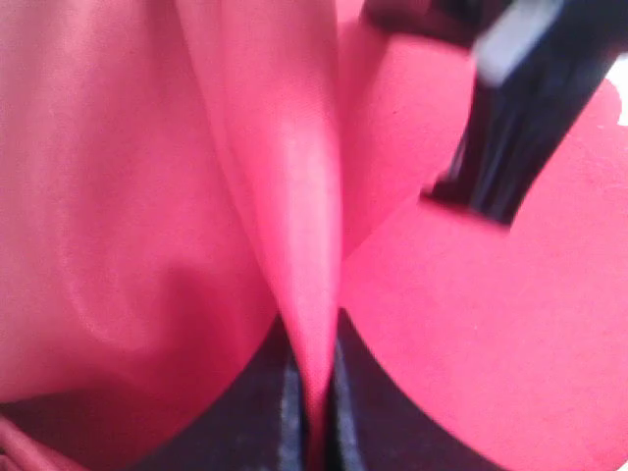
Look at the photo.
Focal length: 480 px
Input: Estimate depth: the spot at column 286, row 371. (Unit: centimetres)
Output: 8.4
Input: Estimate depth: the spot at column 254, row 439. (Unit: centimetres)
Output: 6.4
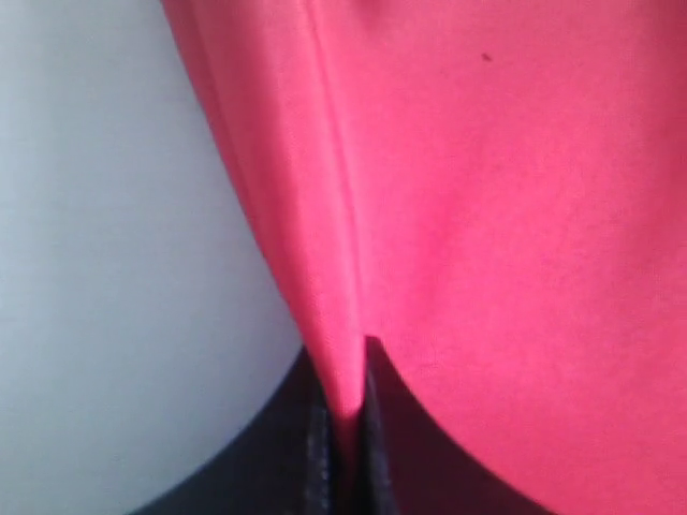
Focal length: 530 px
Input: Estimate depth: the spot at column 154, row 490. (Unit: centimetres)
Output: 13.6
Input: Estimate depth: the spot at column 227, row 410. (Unit: centimetres)
Output: 13.9
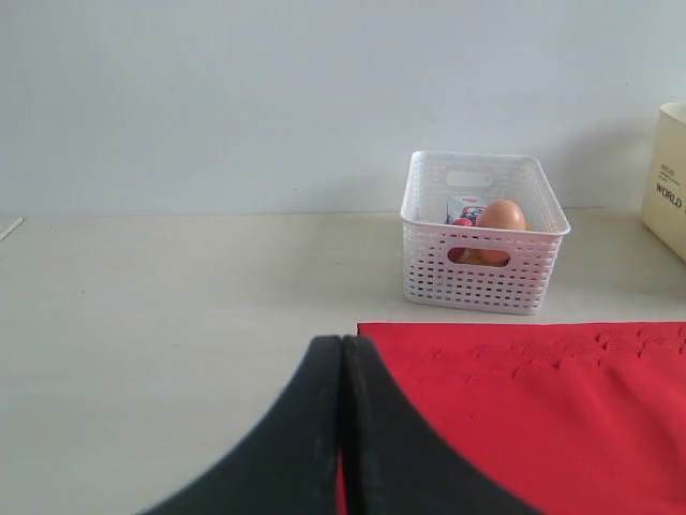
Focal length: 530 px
Input: Estimate depth: the spot at column 28, row 474. (Unit: centimetres)
Output: 33.9
Input: Estimate depth: the spot at column 33, row 205. (Unit: centimetres)
Output: 68.7
